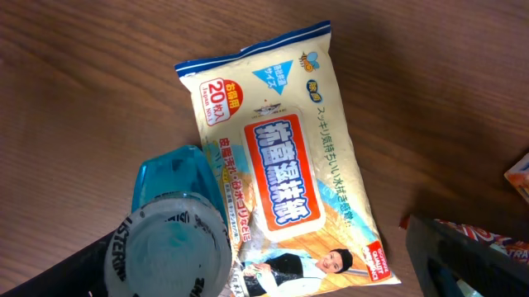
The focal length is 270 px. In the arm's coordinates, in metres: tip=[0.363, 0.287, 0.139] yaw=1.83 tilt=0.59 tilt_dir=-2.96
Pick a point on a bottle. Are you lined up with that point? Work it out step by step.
Bottle: pixel (175, 235)
Spot straight below the gripper: (254, 215)
Offset right in the picture ≈ -0.024 m
Offset up in the picture ≈ 0.006 m, ignoring height (the point only appears below the landing spot because of the viewpoint)
Picture right, in the arm's axes = (cos(yaw), sin(yaw)) = (cos(1.83), sin(1.83)) = (-0.256, 0.967)
Picture up, in the arm's axes = (-sin(yaw), cos(yaw)) = (-0.967, -0.256)
Move = offset right * picture right + offset up * picture up = -0.024 * (-0.256, 0.967) + 0.006 * (-0.967, -0.256) = (0.000, -0.025) m
New position = tip + move = (0.363, 0.287) + (0.000, -0.025) = (0.363, 0.262) m
Distance to move = sqrt(0.000^2 + (-0.025)^2) = 0.025 m
Lined up (within 0.02 m)? 0.025 >= 0.02, so no
